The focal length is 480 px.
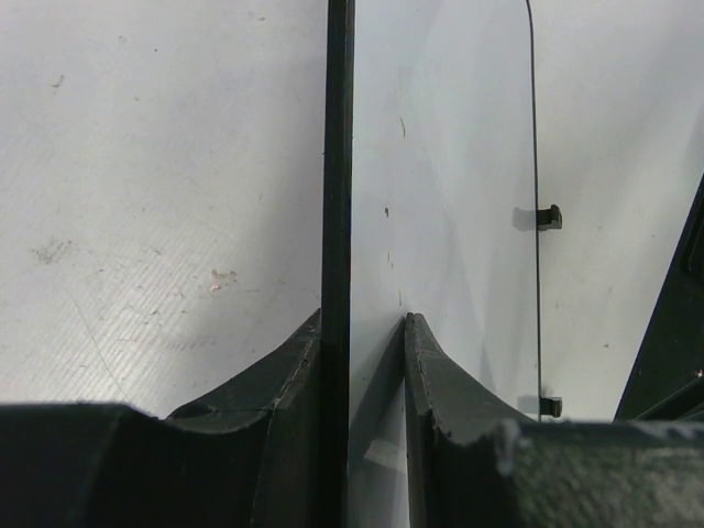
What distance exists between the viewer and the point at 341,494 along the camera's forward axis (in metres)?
0.107

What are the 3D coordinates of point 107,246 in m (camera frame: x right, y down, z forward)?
(-0.146, -0.010, 0.294)

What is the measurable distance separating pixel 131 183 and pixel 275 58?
0.424 feet

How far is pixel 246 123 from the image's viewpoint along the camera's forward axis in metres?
0.326

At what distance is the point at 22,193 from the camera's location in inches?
11.13

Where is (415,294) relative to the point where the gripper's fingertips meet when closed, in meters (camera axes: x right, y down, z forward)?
(0.015, -0.009, 0.004)

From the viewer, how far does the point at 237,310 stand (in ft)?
1.028

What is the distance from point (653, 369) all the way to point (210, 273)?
0.401 meters

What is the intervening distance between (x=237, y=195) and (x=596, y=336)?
1.066ft

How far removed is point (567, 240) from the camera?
406mm

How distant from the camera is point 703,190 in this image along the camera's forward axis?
1.536 feet

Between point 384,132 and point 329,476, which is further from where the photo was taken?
point 384,132

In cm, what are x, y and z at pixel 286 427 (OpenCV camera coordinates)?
(-1.1, 2.7, 7.8)

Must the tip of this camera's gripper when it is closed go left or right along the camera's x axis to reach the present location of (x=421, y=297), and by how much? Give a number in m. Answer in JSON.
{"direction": "right", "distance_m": 0.018}

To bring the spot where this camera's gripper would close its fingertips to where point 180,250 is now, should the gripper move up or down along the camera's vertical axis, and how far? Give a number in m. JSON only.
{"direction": "up", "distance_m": 0.027}

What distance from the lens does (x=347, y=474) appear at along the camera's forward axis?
108mm

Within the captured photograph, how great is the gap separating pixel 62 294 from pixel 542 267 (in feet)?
1.142

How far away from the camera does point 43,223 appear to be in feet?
0.934

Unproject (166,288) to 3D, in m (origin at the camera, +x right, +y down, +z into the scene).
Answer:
(-0.114, 0.015, 0.302)

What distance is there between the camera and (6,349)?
0.899 ft

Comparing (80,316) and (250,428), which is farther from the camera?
(80,316)

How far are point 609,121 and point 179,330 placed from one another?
41.4cm

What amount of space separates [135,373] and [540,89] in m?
0.387

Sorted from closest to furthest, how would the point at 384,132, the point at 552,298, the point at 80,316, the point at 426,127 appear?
the point at 384,132 → the point at 426,127 → the point at 80,316 → the point at 552,298

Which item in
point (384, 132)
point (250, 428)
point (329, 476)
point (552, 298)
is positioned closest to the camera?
point (250, 428)

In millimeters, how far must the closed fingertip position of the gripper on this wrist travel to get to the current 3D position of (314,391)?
48
